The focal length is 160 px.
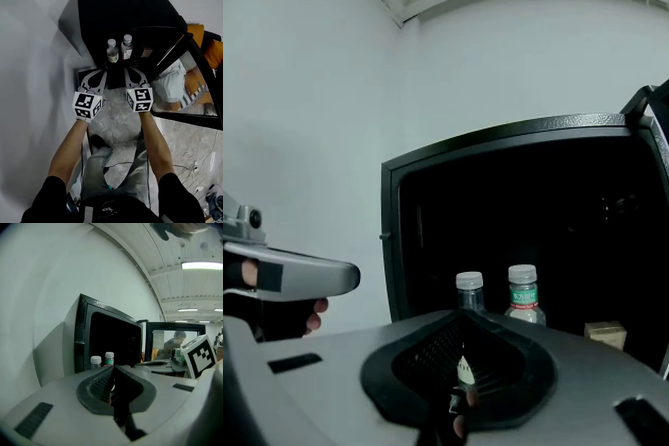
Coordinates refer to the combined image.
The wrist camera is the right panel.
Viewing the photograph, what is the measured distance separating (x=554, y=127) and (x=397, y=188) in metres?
0.20

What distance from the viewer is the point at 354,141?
57.4 cm

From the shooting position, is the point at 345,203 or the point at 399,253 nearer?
the point at 399,253

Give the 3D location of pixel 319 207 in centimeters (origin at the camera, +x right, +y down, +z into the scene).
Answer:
(-40.0, -5.3, 45.1)

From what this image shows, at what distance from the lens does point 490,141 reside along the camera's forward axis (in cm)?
16.7

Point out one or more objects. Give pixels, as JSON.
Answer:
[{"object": "small box", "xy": [606, 333]}]

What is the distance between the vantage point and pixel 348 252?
51.3cm

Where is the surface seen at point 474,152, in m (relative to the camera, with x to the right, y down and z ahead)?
(0.031, -0.081, 0.174)

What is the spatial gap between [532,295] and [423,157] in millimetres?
237

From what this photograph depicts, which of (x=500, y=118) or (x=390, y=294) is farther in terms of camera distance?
(x=500, y=118)

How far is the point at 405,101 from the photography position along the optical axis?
2.209 ft

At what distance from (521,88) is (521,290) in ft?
2.29

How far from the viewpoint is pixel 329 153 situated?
0.49 m

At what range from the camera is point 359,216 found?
0.57 m

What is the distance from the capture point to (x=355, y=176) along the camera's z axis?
0.57 meters

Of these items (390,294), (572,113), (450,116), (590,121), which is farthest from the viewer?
(450,116)

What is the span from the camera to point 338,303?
445 mm

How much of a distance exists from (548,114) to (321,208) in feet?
2.67
